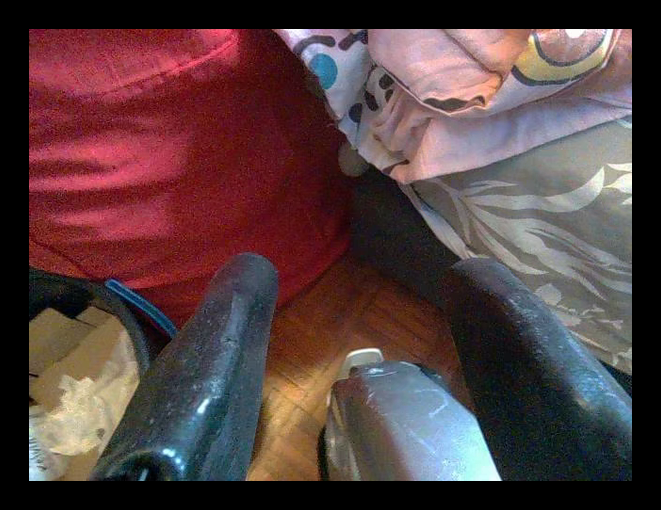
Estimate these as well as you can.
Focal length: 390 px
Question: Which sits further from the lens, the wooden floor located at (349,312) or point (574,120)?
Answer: the wooden floor located at (349,312)

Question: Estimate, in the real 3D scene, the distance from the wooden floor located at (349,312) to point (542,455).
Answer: about 59.0 cm

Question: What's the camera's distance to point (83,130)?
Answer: about 26.5 cm

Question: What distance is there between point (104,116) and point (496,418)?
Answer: about 30.3 cm

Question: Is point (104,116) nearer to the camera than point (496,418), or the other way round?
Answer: point (496,418)

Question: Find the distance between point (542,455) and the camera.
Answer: about 6.2 cm

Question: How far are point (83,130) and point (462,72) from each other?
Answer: about 26.7 cm

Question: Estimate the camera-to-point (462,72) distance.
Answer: about 25.5 cm

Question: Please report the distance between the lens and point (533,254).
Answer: about 35.9 cm

